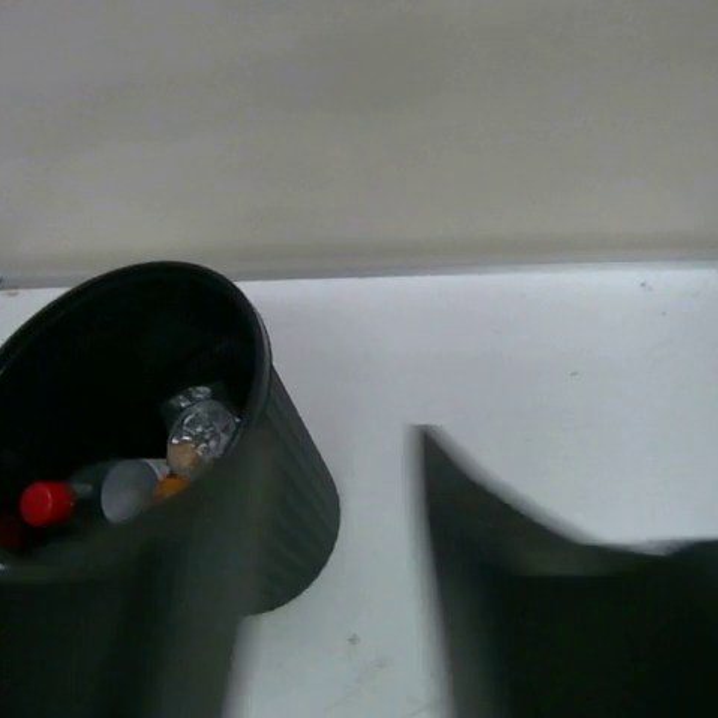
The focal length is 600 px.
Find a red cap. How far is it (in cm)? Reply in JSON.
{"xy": [47, 502], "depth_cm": 42.1}
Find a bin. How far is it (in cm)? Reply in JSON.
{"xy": [308, 510], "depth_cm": 49.1}
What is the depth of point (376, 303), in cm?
73.8
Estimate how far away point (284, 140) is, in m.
0.642
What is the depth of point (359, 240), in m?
0.755
